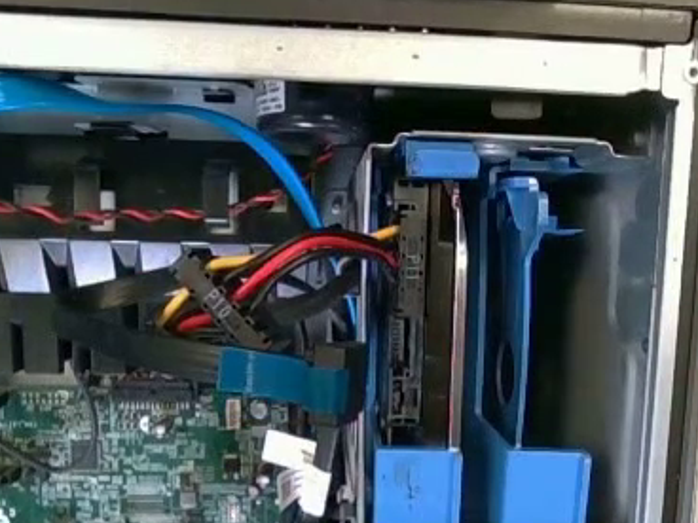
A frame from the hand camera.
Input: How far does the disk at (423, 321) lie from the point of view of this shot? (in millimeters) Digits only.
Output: 181
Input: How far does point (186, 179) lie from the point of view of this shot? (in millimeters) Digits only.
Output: 229
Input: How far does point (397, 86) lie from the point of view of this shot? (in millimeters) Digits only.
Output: 165
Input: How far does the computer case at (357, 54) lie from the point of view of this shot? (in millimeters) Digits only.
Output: 162
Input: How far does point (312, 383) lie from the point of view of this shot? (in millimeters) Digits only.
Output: 128
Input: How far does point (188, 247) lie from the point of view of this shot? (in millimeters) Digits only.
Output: 233
